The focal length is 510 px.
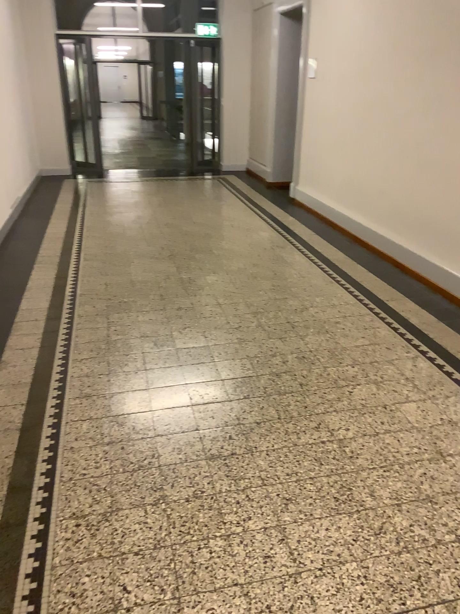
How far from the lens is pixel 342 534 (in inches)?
71.2

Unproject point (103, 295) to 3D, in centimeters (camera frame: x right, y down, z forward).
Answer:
(-95, -4, 381)

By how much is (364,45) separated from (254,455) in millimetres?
4123

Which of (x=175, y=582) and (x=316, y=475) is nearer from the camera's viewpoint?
(x=175, y=582)

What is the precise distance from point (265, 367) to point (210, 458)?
82cm

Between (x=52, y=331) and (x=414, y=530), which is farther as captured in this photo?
(x=52, y=331)

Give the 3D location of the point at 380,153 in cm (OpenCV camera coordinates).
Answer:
(136, -131, 455)

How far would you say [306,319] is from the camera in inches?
137

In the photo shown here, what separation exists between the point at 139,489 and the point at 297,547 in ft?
2.13

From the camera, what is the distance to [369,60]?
15.3 ft

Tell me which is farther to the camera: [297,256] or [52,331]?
[297,256]

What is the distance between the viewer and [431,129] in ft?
12.6

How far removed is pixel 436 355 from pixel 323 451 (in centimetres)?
118

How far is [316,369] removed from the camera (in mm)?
2867

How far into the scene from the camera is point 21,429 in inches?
91.9

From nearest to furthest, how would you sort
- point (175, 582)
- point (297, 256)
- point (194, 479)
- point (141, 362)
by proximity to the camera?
point (175, 582), point (194, 479), point (141, 362), point (297, 256)

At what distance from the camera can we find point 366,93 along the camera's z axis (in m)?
4.73

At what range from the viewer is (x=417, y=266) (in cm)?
411

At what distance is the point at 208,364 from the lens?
289cm

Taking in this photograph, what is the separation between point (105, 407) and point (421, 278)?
2760 mm

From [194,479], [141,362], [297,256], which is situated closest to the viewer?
[194,479]

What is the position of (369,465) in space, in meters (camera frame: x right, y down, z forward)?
(0.59, 0.70, 2.14)

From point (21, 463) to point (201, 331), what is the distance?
1433 millimetres
